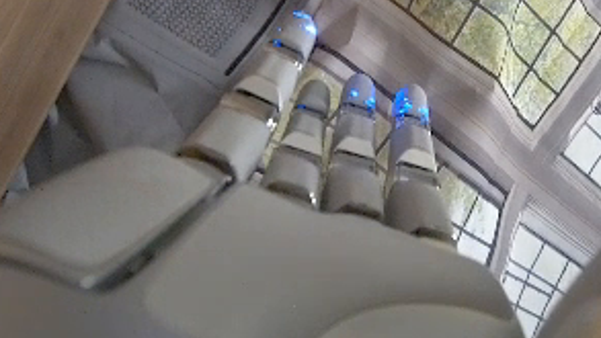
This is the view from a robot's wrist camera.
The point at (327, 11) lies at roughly 55.9 centimeters from the camera.
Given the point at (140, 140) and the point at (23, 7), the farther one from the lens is the point at (140, 140).
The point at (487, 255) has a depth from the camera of 60.1 centimeters.
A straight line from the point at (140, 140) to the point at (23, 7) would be 20.7 centimeters long.
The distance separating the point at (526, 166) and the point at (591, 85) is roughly 14.5 centimeters.
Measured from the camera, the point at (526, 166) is 61.2 centimeters away.
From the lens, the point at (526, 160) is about 60.8 centimeters away.
